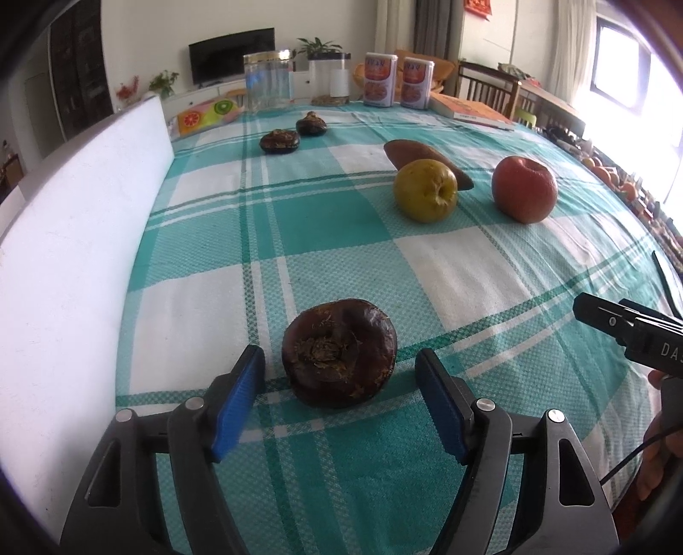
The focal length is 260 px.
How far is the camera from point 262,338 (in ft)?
0.420

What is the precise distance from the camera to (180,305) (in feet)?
0.451

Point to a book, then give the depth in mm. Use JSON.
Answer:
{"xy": [470, 112], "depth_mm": 431}

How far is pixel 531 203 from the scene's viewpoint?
17.5 centimetres

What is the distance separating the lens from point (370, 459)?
9.2 cm

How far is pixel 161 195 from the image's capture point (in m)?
0.221

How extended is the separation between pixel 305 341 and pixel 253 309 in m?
0.051

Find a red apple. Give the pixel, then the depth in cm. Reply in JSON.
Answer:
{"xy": [524, 188], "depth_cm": 17.2}

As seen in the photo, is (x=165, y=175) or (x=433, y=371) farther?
(x=165, y=175)

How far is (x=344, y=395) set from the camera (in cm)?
9.3

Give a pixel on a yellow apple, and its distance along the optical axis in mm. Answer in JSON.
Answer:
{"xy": [426, 191], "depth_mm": 163}

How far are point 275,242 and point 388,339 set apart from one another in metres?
0.107

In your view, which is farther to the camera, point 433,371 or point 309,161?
point 309,161

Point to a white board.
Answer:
[77,239]

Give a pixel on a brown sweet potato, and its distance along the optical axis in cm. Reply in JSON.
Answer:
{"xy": [413, 150], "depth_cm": 20.2}

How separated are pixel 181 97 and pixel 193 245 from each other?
2.748 meters

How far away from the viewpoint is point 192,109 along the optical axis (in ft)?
1.122

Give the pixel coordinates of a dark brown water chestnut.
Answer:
(339, 352)

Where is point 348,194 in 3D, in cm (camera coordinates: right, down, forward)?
(0.9, -7.4, 21.2)

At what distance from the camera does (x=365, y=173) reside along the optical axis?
238 millimetres

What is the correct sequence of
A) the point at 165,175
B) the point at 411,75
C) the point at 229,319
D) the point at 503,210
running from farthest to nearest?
the point at 411,75 → the point at 165,175 → the point at 503,210 → the point at 229,319

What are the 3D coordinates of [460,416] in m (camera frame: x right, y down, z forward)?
(0.038, 0.041, 0.067)

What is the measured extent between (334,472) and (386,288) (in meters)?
0.101
